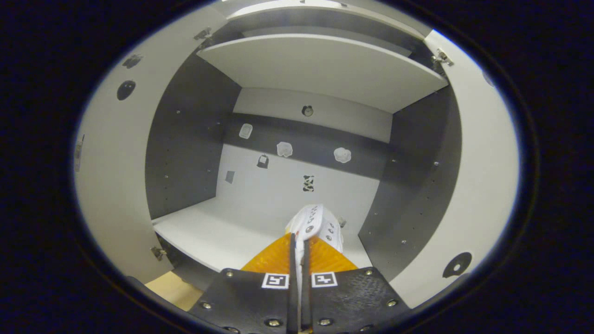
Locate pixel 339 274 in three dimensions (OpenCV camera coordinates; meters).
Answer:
(0.024, 0.068, 0.063)

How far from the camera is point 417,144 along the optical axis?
8.62 inches

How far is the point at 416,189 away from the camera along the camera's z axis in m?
0.199

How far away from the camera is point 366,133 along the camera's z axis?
388 mm

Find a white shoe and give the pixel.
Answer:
[320, 223]

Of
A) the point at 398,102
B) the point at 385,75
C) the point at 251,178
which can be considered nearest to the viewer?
the point at 385,75

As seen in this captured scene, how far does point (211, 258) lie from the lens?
19.1 centimetres

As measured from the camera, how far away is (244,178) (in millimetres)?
444

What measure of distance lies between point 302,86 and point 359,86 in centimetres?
16.0

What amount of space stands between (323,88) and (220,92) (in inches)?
11.42

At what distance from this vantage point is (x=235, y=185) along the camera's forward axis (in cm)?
45.1

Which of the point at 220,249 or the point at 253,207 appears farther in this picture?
the point at 253,207

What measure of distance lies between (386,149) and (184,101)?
0.548 m

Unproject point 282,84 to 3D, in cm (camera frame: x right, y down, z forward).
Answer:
(-4.4, -28.5, 36.7)

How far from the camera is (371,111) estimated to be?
1.235ft

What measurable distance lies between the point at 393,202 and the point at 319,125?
297 millimetres

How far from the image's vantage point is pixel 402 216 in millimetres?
218

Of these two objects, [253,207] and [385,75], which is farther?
[253,207]
